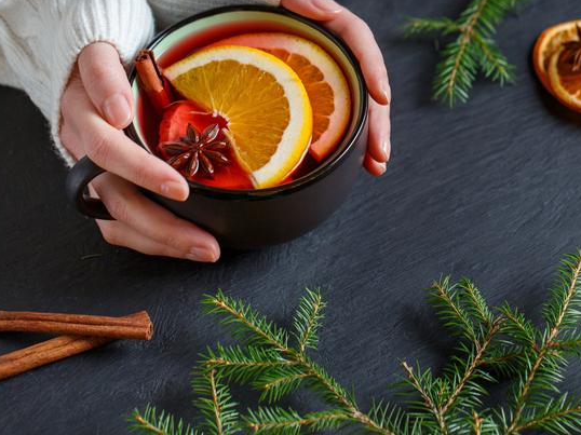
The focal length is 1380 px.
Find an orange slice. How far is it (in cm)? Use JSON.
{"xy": [251, 106], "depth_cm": 55.7}
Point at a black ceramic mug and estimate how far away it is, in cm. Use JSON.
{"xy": [254, 204], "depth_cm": 54.2}
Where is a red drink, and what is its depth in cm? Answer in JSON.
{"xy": [208, 117], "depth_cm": 55.8}
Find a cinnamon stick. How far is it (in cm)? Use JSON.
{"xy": [71, 324], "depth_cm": 57.7}
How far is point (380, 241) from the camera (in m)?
0.611
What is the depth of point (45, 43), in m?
0.604
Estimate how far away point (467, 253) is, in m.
0.608
